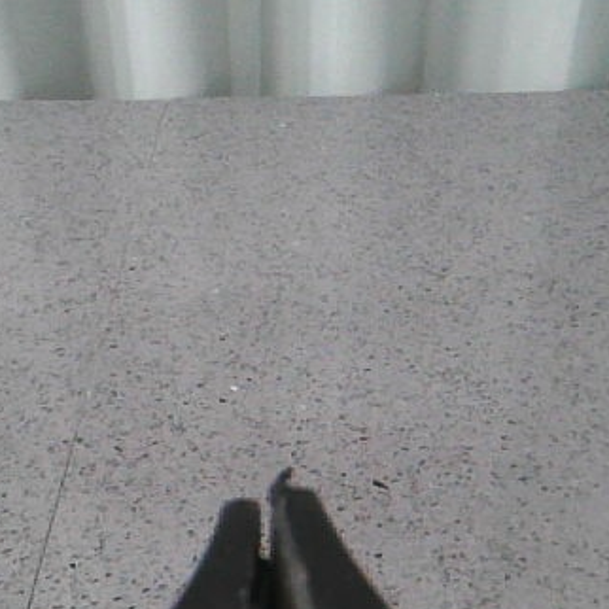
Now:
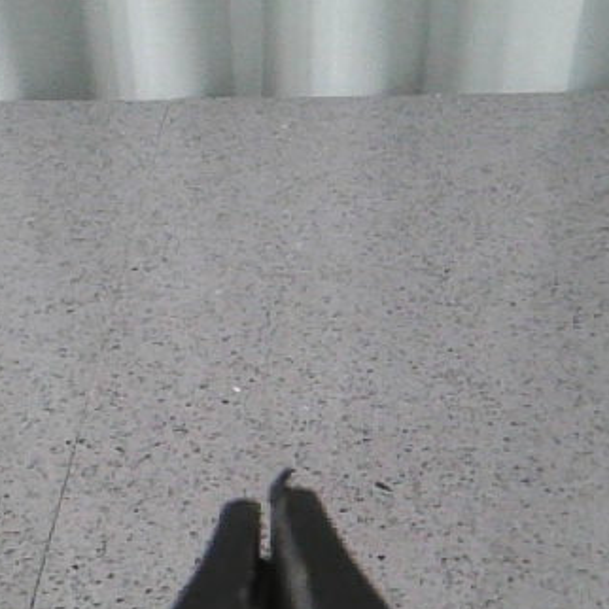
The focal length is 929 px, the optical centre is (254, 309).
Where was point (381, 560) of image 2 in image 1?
[377, 558]
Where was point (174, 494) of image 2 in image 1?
[172, 493]
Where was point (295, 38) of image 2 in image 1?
[293, 37]
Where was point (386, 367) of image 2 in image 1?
[384, 366]
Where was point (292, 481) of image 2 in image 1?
[291, 480]
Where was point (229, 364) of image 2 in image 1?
[226, 363]
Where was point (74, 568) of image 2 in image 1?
[72, 567]
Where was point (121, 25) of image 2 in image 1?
[119, 25]
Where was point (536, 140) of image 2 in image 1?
[533, 139]
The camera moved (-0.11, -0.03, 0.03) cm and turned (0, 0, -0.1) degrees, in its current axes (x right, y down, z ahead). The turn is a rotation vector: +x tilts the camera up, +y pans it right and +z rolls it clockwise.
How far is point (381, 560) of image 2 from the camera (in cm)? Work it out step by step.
Same point in image 1: (377, 558)
Lens distortion: small
With the camera's turn undone = (377, 558) rotated by (0, 0, 0.1) degrees = (377, 558)
Shift in x = 377 - 381 = -4 px, too small to triangulate
Depth ≈ 32.9 cm
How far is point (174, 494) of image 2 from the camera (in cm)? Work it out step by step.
Same point in image 1: (172, 493)
Lens distortion: small
With the camera's turn undone = (172, 493) rotated by (0, 0, 0.1) degrees = (172, 493)
Shift in x = 172 - 174 = -2 px, too small to triangulate
Depth ≈ 35.6 cm
